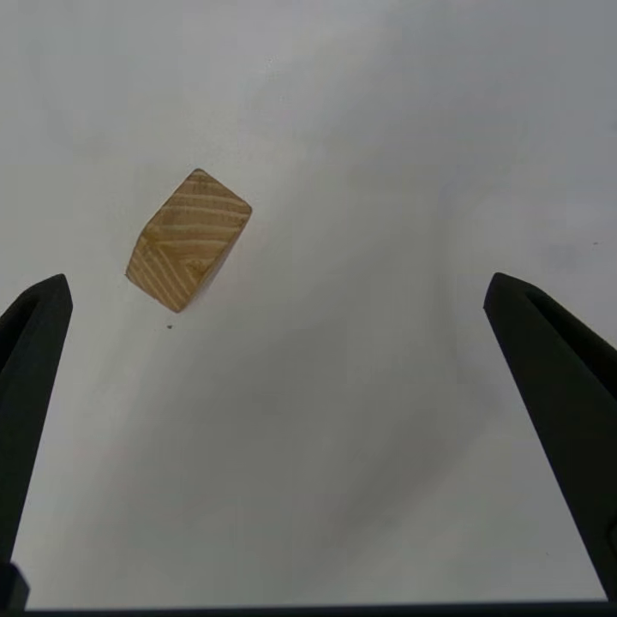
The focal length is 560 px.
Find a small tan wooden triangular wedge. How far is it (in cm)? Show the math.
Position in the image: (189, 234)
Edges: (147, 292), (225, 187)
Apparent size = √((225 - 147)² + (292 - 187)²) = 131 px
Physical size ≈ 4.6 cm
Distance from the camera = focal length · physical size / apparent size = 560 · 4.6 / 131 = 19.7 cm
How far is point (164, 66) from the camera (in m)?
0.183
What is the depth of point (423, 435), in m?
0.207
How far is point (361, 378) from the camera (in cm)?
20.4
